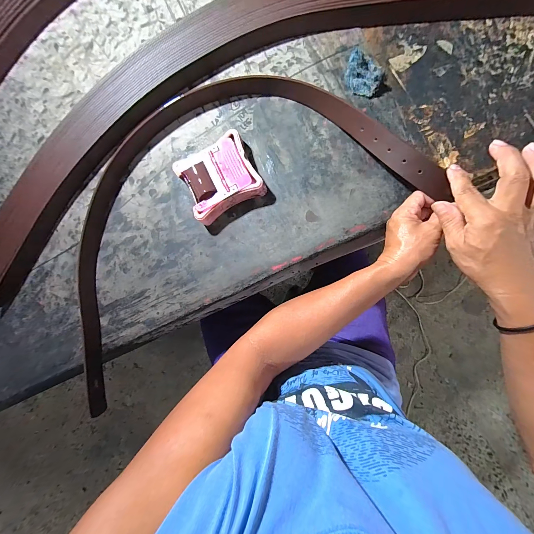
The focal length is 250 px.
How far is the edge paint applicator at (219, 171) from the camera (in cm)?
40.2
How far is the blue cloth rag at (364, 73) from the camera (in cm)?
37.9
